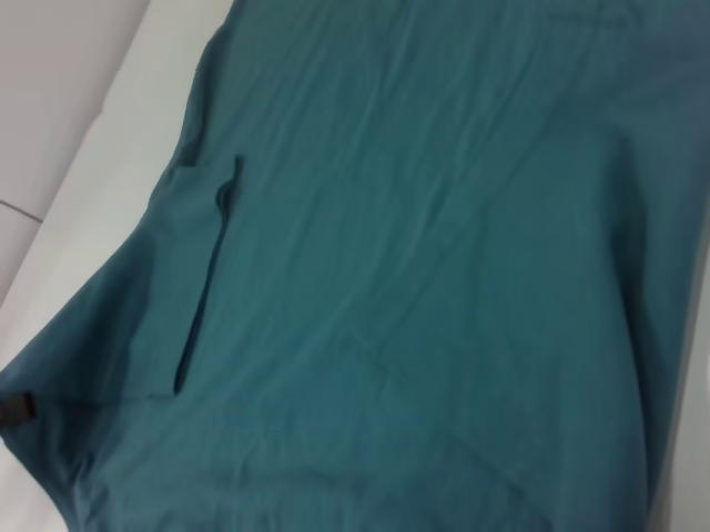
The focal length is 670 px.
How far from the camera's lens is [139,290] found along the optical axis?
501mm

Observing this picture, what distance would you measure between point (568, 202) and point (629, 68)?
0.06 m

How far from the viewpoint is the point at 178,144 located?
0.57m

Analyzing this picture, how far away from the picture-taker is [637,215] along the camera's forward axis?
0.768ft

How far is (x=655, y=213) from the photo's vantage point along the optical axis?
22.6 centimetres

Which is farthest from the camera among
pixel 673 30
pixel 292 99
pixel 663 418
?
pixel 292 99

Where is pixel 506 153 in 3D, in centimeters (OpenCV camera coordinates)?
(6.5, -5.2, 30.0)

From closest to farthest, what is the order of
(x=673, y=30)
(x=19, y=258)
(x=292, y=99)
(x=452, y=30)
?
(x=673, y=30) → (x=452, y=30) → (x=292, y=99) → (x=19, y=258)

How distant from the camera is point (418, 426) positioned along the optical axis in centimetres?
27.3

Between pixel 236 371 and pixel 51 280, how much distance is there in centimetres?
41.9

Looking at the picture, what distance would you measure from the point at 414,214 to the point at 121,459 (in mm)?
255

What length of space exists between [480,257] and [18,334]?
60.1 centimetres

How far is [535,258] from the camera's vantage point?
0.866 ft

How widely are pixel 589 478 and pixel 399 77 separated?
25.7 cm

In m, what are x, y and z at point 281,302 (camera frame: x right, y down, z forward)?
(-0.045, 0.019, 0.379)

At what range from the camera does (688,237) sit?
8.66 inches

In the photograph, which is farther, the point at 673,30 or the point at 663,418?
the point at 673,30

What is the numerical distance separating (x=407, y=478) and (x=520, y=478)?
5.0 cm

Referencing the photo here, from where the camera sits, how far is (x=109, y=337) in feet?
1.65

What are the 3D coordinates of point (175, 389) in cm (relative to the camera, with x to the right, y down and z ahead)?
(-11.7, 7.6, 42.7)

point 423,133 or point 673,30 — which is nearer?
point 673,30

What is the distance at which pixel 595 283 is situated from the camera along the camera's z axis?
0.787 ft

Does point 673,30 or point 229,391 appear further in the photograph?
point 229,391
